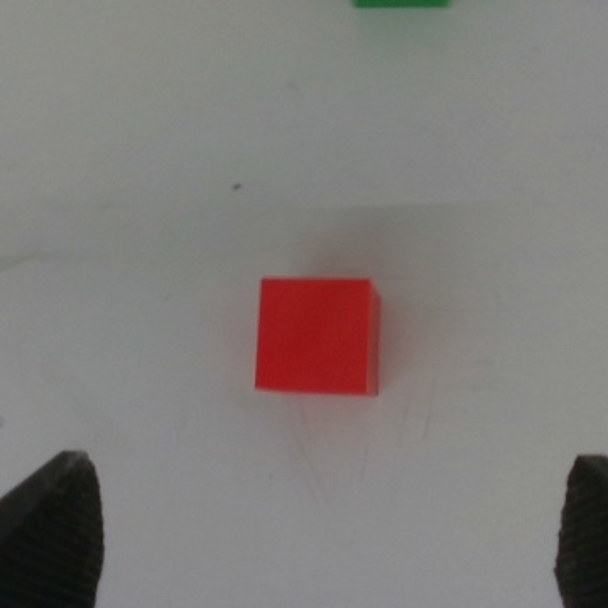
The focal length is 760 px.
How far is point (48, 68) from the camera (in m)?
0.435
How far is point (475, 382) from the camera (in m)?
0.366
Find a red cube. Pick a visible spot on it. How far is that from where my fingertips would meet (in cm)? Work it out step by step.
Where the fingertips would meet: at (331, 506), depth ≈ 11.9 cm
Red cube: at (316, 353), depth ≈ 33.1 cm
Forward = object depth - fingertip depth = 33.1 - 11.9 = 21.2 cm
Right of the fingertips ≈ 0.5 cm
Down from the fingertips ≈ -0.9 cm
Straight-line distance = √(forward² + right² + down²) = √(21.2² + 0.5² + (-0.9)²) = 21.2 cm
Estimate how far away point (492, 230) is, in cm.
37.5
